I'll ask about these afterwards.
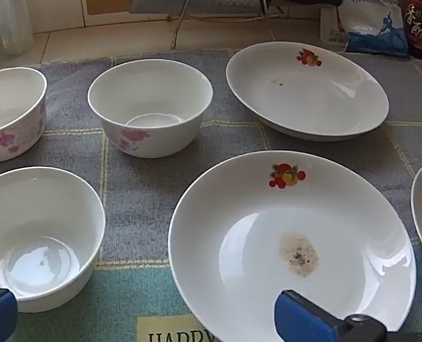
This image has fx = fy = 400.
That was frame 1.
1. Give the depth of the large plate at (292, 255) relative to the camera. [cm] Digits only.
28.5
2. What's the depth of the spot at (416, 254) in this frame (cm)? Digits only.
29.9
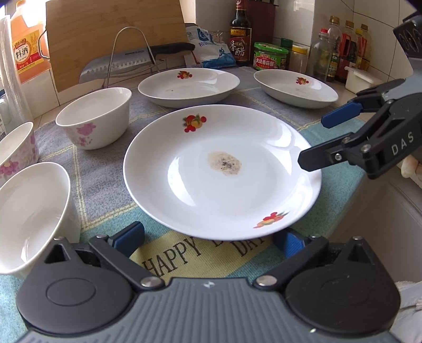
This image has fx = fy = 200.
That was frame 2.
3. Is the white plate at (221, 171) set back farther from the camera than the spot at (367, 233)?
no
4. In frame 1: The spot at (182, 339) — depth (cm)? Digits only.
24.1
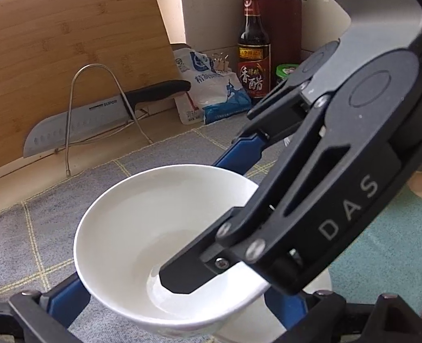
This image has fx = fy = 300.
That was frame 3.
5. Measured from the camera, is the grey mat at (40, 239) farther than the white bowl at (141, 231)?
yes
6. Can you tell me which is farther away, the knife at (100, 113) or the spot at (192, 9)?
spot at (192, 9)
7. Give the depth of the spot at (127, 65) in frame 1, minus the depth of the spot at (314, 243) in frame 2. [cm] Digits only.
28.7
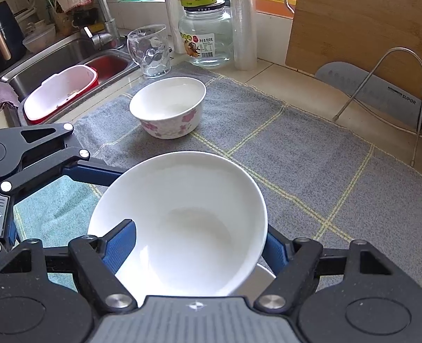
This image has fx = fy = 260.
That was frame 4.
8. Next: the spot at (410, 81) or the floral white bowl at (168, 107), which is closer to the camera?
spot at (410, 81)
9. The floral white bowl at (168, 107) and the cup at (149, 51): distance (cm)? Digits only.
14.7
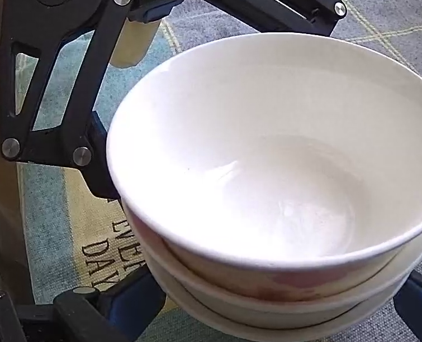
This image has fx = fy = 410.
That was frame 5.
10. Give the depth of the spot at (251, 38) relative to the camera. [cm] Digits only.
15.0
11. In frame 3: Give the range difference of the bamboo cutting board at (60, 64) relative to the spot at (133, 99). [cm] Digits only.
-6.9
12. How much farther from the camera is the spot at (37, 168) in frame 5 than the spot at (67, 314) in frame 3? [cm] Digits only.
14.6
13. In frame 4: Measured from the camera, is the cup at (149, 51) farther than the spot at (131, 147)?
yes
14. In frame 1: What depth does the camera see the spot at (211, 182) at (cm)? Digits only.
30.0
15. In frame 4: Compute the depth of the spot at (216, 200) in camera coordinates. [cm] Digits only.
15.5
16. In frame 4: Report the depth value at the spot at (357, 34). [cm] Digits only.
29.2
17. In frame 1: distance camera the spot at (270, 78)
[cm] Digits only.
45.4
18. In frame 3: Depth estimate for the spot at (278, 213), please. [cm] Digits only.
8.2
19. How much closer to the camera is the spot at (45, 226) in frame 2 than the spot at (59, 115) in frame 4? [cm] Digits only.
32.3
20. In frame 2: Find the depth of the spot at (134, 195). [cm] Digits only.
13.5
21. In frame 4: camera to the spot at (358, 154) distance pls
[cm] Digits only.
32.3
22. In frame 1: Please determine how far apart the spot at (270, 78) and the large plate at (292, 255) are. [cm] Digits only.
23.9
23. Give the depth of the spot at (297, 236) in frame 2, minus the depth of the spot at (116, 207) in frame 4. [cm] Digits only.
-4.2
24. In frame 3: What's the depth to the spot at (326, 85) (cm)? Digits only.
11.8
